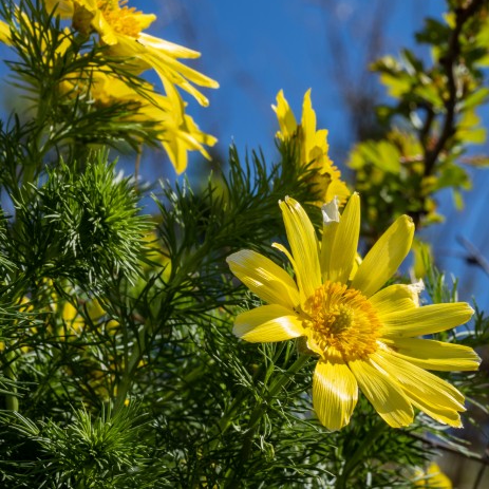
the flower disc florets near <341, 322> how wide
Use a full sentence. The width of the flower disc florets near <341, 322> is 0.018m.
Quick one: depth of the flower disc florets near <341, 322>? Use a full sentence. Looking through the camera, the flower disc florets near <341, 322> is about 0.258m away.
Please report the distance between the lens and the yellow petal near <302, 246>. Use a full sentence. The yellow petal near <302, 246> is at a depth of 0.258m.
